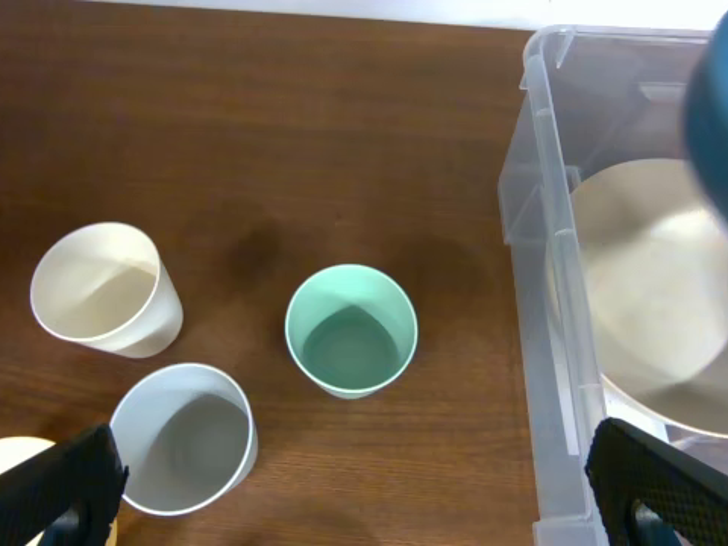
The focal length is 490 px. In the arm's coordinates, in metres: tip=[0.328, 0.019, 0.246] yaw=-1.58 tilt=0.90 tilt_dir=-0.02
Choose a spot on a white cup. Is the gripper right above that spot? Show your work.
White cup: pixel (182, 425)
Where the gripper would land: (351, 491)
Offset right in the picture ≈ -0.117 m
Offset up in the picture ≈ 0.040 m
Picture right, in the arm's axes = (cos(yaw), sin(yaw)) = (cos(-1.58), sin(-1.58)) = (-0.009, -1.000)
Picture up, in the arm's axes = (-sin(yaw), cos(yaw)) = (1.000, -0.009)
Move = offset right * picture right + offset up * picture up = -0.117 * (-0.009, -1.000) + 0.040 * (1.000, -0.009) = (0.041, 0.117) m
New position = tip + move = (0.328, 0.019) + (0.041, 0.117) = (0.369, 0.136) m
Distance to move = sqrt(0.041^2 + 0.117^2) = 0.124 m
Lined up (within 0.02 m)? 0.124 >= 0.02, so no
